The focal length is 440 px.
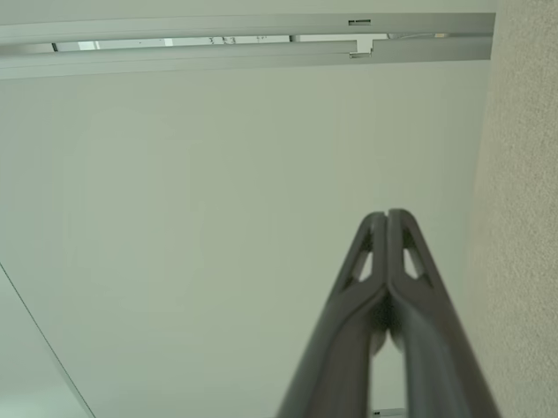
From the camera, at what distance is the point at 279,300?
0.861 meters

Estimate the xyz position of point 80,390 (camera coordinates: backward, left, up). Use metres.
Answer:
(-1.047, 0.414, -0.387)

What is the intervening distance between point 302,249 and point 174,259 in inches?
8.86

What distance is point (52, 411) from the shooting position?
3.590 feet

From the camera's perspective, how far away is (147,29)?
24.90 inches

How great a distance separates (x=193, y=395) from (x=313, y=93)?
71.9 cm

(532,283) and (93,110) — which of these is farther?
(93,110)

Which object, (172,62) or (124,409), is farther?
(124,409)

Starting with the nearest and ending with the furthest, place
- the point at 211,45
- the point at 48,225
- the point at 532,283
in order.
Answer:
the point at 532,283 → the point at 211,45 → the point at 48,225

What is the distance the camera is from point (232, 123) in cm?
68.7

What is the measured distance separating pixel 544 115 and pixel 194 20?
0.493m

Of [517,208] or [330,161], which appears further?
[330,161]

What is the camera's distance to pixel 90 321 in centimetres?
93.0

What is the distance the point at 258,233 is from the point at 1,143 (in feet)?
1.355

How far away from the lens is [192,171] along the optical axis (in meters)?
0.740

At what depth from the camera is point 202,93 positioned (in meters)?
0.671

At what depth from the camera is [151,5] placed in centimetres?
61.5

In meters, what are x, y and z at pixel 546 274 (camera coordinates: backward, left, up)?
(-0.277, -0.186, -0.047)

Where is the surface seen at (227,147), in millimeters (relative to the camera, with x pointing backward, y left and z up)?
(-713, 77, 97)

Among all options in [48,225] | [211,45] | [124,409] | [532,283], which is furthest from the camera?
[124,409]

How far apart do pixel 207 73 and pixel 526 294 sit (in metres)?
0.524

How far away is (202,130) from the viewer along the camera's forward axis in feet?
2.301

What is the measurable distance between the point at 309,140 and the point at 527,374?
1.522 ft
